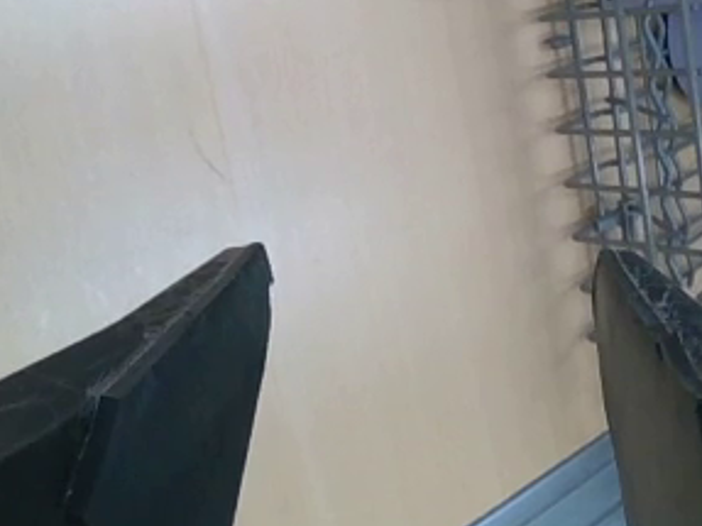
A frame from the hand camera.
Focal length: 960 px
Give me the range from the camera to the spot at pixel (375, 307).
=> around 17.0 inches
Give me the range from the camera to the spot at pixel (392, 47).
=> around 16.4 inches
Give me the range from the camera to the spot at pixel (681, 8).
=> around 15.1 inches
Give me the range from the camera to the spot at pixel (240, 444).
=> around 5.4 inches
